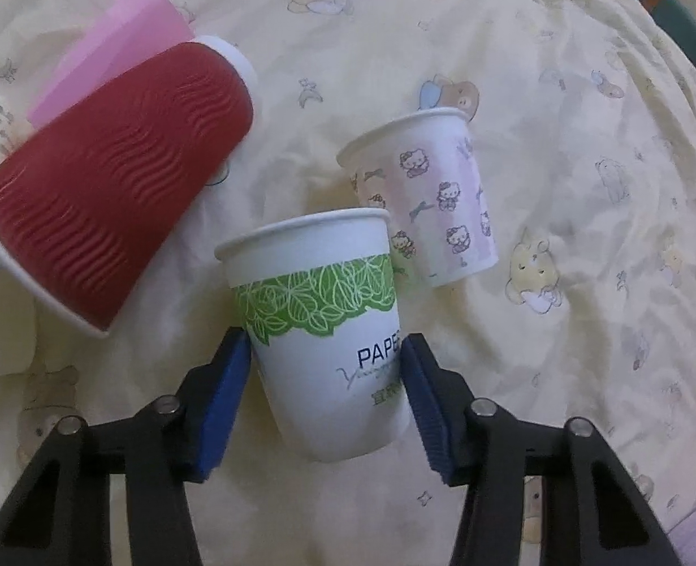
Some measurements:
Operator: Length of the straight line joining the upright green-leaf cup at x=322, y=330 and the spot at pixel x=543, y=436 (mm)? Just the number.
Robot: 70
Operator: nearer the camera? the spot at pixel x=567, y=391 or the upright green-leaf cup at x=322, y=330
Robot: upright green-leaf cup at x=322, y=330
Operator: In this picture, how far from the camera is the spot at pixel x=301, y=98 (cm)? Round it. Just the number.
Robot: 18
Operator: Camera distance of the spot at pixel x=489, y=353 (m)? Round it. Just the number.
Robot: 0.18
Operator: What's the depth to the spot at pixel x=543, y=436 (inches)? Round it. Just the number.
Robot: 3
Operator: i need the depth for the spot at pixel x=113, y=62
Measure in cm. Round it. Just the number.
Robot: 11
